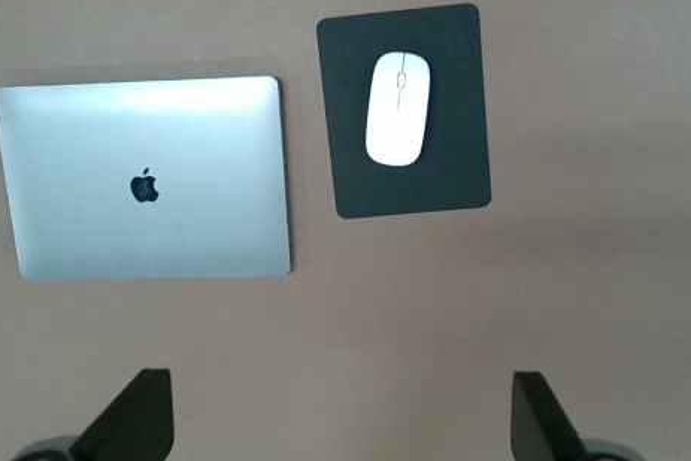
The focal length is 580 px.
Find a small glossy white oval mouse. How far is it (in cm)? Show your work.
Location: (400, 72)
Opposite edges: (391, 164), (404, 53)
Span in the image = sqrt((404 - 391)**2 + (164 - 53)**2) = 112 px
Real span ~ 11.3 cm
Depth = focal length * real span / span in the image = 580 * 11.3 / 112 = 58.5 cm
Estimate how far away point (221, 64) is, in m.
0.596
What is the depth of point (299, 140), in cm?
60.7
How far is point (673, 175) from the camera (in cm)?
59.9
